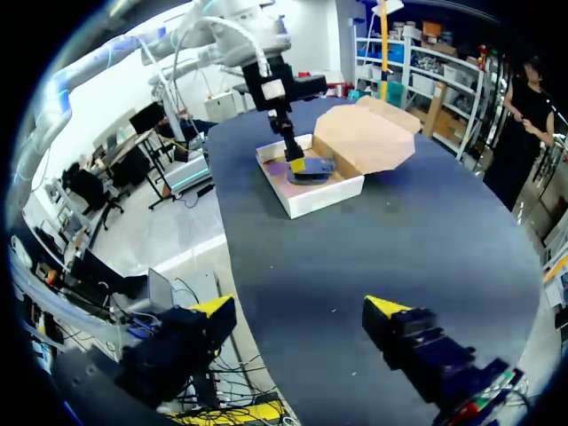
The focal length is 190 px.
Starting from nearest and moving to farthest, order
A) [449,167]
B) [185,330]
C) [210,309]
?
[185,330] < [210,309] < [449,167]

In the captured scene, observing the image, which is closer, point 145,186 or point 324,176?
point 324,176

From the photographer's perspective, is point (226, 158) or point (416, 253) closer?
point (416, 253)

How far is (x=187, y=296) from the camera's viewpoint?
0.879 metres

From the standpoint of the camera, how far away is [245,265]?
0.862 ft

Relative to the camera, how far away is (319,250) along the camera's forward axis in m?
0.267

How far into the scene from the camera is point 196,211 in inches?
57.05

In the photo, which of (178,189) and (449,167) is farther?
(178,189)

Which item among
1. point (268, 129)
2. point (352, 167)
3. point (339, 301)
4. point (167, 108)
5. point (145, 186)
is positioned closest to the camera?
point (339, 301)

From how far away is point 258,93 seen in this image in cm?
20.3

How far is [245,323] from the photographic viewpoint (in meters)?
0.825

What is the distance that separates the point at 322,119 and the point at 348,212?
26.9 centimetres

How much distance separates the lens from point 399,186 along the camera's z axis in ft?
1.112

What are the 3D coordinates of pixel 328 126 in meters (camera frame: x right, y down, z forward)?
(0.075, -0.238, 0.389)

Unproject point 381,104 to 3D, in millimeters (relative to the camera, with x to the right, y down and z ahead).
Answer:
(194, -284, 328)

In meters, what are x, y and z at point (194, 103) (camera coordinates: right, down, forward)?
(-1.573, -1.912, 2.070)

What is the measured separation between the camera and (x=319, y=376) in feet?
0.536

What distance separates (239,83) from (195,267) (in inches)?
108.91

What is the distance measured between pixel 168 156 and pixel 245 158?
221.2 cm

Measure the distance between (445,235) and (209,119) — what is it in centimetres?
313.4

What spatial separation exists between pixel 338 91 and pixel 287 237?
373.7 centimetres

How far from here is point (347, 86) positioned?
2.608m

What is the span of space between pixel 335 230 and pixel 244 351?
31.55 inches
